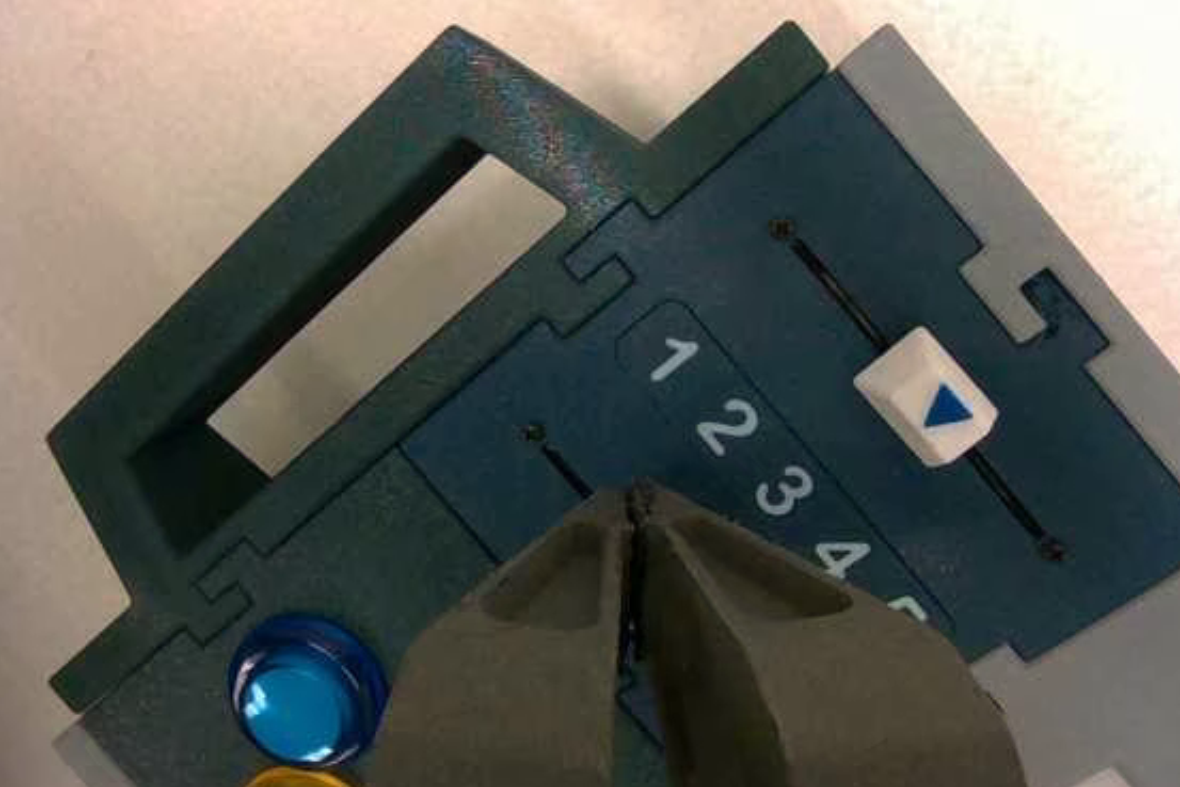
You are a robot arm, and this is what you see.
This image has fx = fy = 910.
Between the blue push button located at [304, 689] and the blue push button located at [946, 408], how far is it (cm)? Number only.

12.7

